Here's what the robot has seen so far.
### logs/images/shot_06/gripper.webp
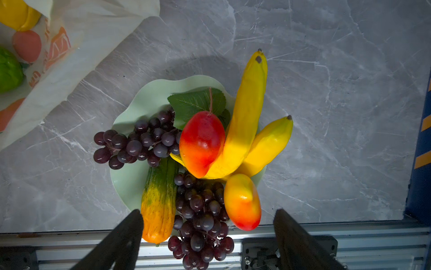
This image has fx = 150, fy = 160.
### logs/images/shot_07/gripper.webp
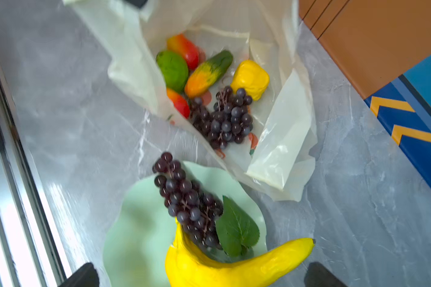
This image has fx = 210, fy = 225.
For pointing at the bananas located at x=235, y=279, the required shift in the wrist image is down.
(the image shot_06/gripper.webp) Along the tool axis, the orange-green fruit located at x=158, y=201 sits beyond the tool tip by 8.1 centimeters.
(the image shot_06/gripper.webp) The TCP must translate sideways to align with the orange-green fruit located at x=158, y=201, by 6.8 centimeters left.
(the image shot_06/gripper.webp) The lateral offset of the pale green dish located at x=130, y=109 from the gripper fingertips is 10.4 centimeters left.
